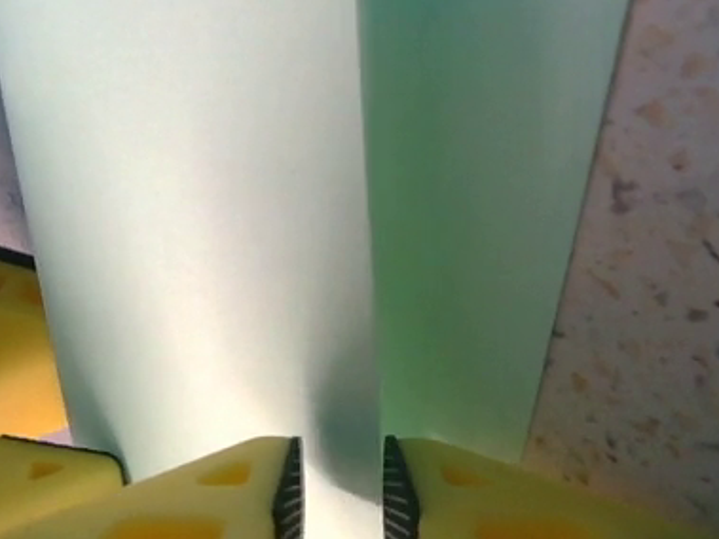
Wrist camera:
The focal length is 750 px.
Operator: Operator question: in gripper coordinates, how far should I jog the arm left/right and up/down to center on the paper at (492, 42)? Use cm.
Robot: 1.5 cm right and 5.3 cm up
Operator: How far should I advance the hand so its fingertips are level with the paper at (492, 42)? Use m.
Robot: 0.006 m
